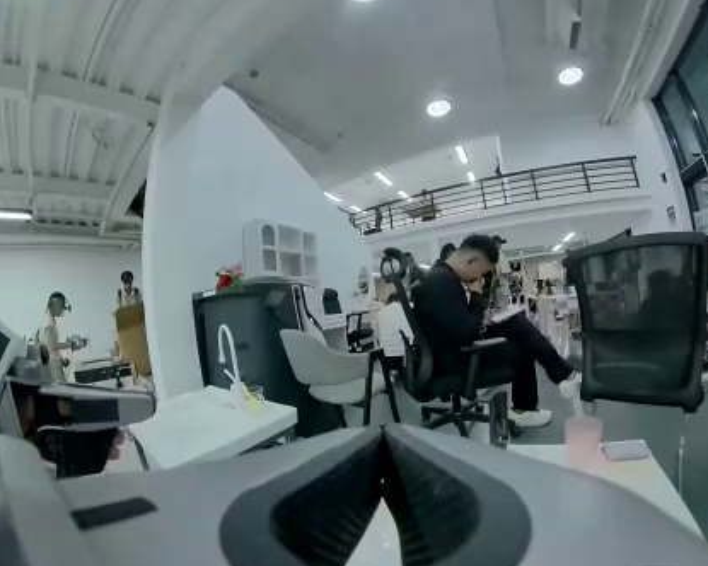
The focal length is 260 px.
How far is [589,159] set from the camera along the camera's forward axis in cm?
403.1

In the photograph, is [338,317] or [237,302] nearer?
[237,302]

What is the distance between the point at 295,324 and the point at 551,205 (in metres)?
5.642

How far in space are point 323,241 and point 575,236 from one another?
5590 mm

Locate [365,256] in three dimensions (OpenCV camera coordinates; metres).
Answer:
(0.238, -0.539, 5.209)

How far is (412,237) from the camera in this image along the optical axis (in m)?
6.156

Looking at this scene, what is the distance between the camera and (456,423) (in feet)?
4.068

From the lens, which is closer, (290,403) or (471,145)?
(290,403)

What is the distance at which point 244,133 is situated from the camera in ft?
9.701

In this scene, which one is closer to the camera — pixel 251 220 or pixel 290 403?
pixel 290 403

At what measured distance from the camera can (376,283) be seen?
18.173 ft

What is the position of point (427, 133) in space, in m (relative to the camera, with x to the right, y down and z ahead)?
(1.720, -3.712, 5.736)

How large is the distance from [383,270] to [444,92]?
5.333 m

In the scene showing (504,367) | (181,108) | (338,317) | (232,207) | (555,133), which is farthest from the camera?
(555,133)

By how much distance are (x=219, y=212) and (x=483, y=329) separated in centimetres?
271.6

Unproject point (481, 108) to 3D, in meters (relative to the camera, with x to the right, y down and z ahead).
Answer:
(2.719, -3.960, 4.731)

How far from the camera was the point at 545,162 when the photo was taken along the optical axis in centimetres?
465.9

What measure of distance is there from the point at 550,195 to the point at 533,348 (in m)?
5.357

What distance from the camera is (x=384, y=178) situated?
6911mm

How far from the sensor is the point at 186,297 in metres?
1.443

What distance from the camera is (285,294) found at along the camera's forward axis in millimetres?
1476

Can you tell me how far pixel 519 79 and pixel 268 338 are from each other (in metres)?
6.250

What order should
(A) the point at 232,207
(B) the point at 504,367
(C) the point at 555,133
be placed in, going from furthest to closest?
(C) the point at 555,133 > (A) the point at 232,207 > (B) the point at 504,367
